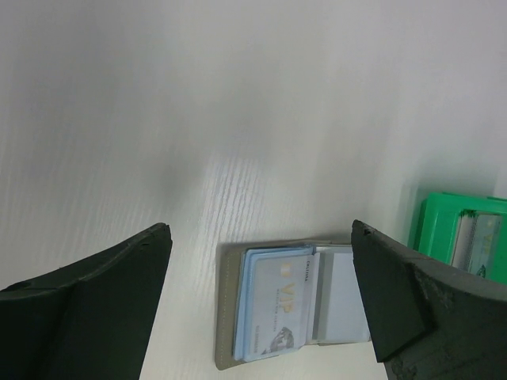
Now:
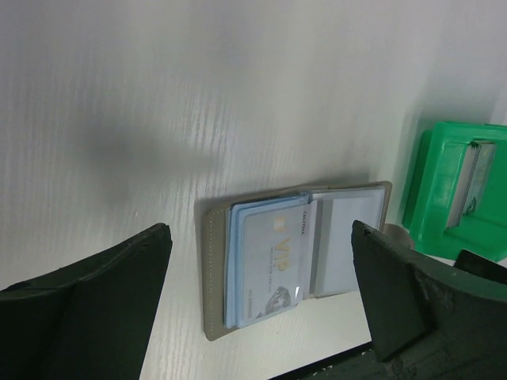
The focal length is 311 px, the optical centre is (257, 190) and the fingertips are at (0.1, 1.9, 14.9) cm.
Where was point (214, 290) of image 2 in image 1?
[226, 322]
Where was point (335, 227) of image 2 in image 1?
[336, 279]
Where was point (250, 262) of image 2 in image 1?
[258, 301]
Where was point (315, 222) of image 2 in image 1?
[318, 272]
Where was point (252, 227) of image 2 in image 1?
[262, 269]
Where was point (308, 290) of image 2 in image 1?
[311, 335]
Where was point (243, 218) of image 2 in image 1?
[255, 261]
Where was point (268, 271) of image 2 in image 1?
[274, 310]
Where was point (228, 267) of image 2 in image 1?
[240, 303]
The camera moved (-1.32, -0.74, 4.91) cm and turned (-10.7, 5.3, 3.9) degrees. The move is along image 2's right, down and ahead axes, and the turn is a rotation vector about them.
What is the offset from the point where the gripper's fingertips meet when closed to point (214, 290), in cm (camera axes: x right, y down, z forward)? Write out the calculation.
Match in image 1: (226, 322)
Lens distortion: small
Corrected for the turn = (226, 322) rotated by (10.7, -5.3, -3.9) degrees = (206, 262)
Shift in y = 262 - 290 = -28 px
Pixels from centre = 262 - 190 = 72 px
Depth = (focal length * move down - pixels from centre * move ahead) / shift = (311 * (-0.74) - 72 * 4.91) / (-28) = (-230.14 - 353.52) / (-28) = -583.66 / (-28) = 20.8 cm
Right of the camera = (x - centre x) * depth / focal length = (214 - 257) * 20.8 / 311 = -2.9 cm
Down from the camera = (y - centre y) * depth / focal length = (290 - 190) * 20.8 / 311 = 6.7 cm
From the fingertips = (right, down, depth) - fingertips = (-2.9, 6.7, 20.8) - (0.1, 1.9, 14.9) = (-3.0, 4.8, 5.9) cm
Would closing now pinch that exact spot? no
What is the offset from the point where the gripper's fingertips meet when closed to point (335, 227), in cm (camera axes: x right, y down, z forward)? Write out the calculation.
Match in image 1: (336, 279)
Lens distortion: small
Corrected for the turn = (336, 279) rotated by (10.7, -5.3, -3.9) degrees = (307, 213)
Shift in x = 307 - 335 = -28 px
Pixels from centre = 307 - 257 = 50 px
Depth = (focal length * move right - pixels from centre * move ahead) / shift = (311 * (-1.32) - 50 * 4.91) / (-28) = (-410.52 - 245.5) / (-28) = -656.02 / (-28) = 23.4 cm
Right of the camera = (x - centre x) * depth / focal length = (335 - 257) * 23.4 / 311 = 5.9 cm
Down from the camera = (y - centre y) * depth / focal length = (227 - 190) * 23.4 / 311 = 2.8 cm
From the fingertips = (right, down, depth) - fingertips = (5.9, 2.8, 23.4) - (0.1, 1.9, 14.9) = (5.8, 0.9, 8.5) cm
Would closing now pinch that exact spot? no
